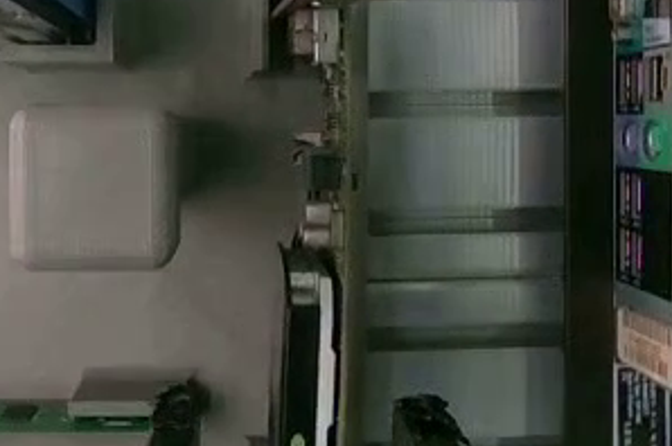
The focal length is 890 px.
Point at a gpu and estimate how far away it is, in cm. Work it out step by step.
Position in the image: (305, 352)
Opposite edges: (270, 422), (340, 425)
Size in pixels = √((340 - 270)² + (425 - 422)²) = 70 px
Real size ≈ 1.7 cm
Depth = focal length × real size / size in pixels = 890 × 1.7 / 70 = 21.6 cm
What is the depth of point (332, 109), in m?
0.23
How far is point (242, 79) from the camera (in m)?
0.29
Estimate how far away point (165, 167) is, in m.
0.15
